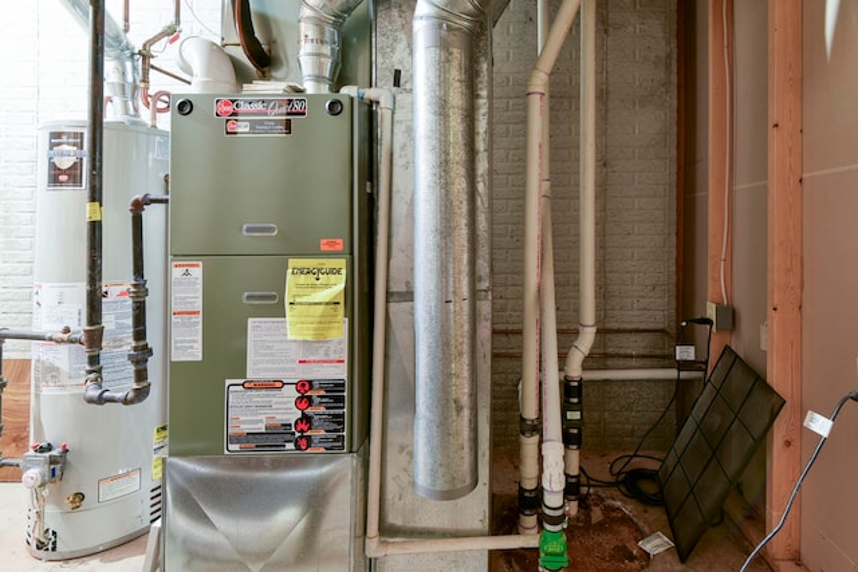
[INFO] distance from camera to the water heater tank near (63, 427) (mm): 1444
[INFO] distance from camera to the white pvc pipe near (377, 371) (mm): 1191
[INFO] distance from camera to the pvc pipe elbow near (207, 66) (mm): 1274
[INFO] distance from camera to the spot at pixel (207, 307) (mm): 1120
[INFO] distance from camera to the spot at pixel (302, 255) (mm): 1120
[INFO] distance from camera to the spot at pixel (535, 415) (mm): 1351
